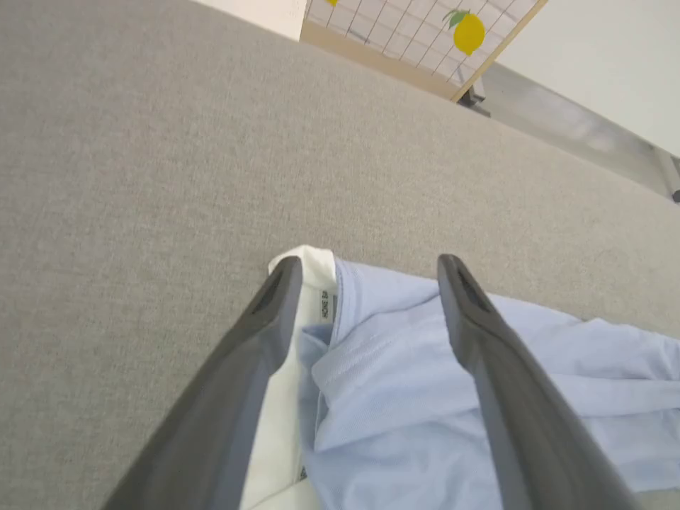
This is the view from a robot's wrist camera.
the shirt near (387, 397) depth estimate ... 21.6 cm.
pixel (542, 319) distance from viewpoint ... 31.3 cm.
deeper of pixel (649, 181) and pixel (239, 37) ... Pixel (649, 181).
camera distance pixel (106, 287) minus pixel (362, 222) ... -7.6 cm.
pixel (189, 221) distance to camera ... 23.9 cm.
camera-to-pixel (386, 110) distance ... 35.3 cm.
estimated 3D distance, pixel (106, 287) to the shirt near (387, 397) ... 18.1 cm.
